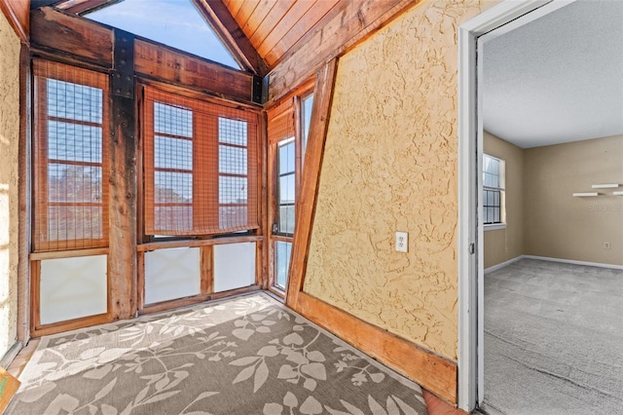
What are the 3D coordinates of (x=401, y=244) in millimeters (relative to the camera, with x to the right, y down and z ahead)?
(581, 236, 1700)

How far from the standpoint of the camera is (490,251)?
15.3 feet

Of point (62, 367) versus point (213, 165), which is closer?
point (62, 367)

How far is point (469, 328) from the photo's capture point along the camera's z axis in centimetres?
137

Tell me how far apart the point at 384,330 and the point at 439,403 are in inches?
18.8

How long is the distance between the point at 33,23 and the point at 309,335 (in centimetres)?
342

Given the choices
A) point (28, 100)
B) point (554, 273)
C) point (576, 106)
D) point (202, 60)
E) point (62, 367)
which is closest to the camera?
point (62, 367)

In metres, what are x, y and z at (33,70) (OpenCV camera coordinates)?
(-2.28, -1.12, 2.16)

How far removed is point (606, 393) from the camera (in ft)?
5.00

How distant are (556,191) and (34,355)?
321 inches

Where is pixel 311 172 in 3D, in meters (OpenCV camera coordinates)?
(0.00, -0.33, 2.49)

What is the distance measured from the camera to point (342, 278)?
2.18 metres

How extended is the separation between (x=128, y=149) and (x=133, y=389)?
201 centimetres

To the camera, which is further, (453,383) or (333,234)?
(333,234)

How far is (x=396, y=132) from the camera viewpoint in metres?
1.74

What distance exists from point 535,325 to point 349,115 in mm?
2560

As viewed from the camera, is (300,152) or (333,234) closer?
(333,234)

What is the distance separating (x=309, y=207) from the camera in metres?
2.51

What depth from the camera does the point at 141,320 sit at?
249 centimetres

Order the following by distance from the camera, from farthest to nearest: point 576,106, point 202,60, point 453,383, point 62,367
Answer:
point 576,106, point 202,60, point 62,367, point 453,383

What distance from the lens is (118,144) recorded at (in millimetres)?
2459

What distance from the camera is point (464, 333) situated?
4.54 feet

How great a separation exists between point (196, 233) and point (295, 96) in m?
1.85
